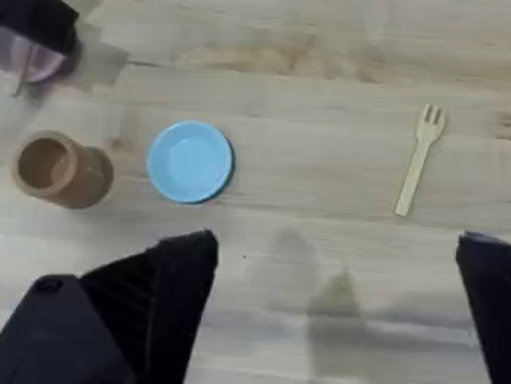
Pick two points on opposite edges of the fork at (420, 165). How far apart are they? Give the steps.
Actual size ~ 10.8 cm
Endpoints: (408, 213), (436, 105)
Size in pixels = sqrt((436 - 408)**2 + (213 - 105)**2) = 112 px
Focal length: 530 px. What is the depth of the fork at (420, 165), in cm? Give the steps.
Distance from the camera = focal length * actual size / size in pixels = 530 * 10.8 / 112 = 51.1 cm
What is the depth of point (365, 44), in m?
0.522
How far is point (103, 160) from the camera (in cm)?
49.3
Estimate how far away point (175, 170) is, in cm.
49.8
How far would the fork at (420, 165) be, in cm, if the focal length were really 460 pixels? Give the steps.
Distance from the camera = focal length * actual size / size in pixels = 460 * 10.8 / 112 = 44.4 cm
